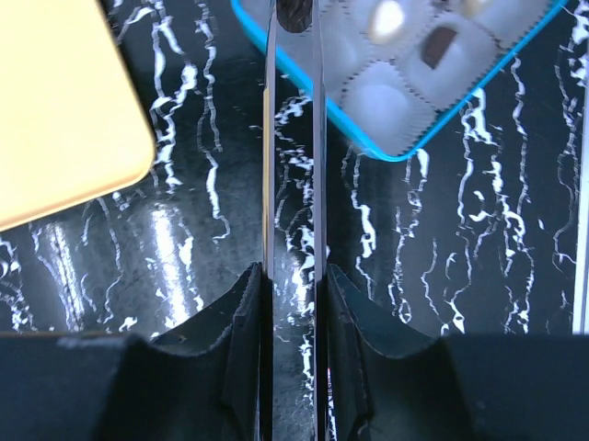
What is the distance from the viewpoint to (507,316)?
367 mm

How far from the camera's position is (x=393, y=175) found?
33.7cm

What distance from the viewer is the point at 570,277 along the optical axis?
0.36m

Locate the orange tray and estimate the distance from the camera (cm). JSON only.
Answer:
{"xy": [55, 110], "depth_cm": 32.2}

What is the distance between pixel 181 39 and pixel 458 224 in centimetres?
30.6

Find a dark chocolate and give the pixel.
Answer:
(294, 12)

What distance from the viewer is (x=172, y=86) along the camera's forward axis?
1.053ft

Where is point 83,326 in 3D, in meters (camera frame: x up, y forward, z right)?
(-0.106, 0.370, -0.223)

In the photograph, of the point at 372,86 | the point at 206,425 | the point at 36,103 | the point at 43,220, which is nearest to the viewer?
the point at 206,425

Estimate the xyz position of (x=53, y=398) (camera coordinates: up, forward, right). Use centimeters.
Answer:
(-1.5, 3.1, -2.1)

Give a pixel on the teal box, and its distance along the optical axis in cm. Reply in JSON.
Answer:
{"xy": [396, 152], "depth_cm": 30.5}

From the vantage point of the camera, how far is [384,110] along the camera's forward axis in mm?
307

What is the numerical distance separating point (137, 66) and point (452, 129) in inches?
11.37

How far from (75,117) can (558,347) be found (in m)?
0.38

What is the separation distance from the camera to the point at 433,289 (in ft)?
1.19

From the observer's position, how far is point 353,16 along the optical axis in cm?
28.4

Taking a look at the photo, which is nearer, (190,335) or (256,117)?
(190,335)

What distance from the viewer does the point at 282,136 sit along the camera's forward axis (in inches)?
12.98

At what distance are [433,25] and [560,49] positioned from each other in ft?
0.41

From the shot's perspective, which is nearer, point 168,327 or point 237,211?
point 237,211
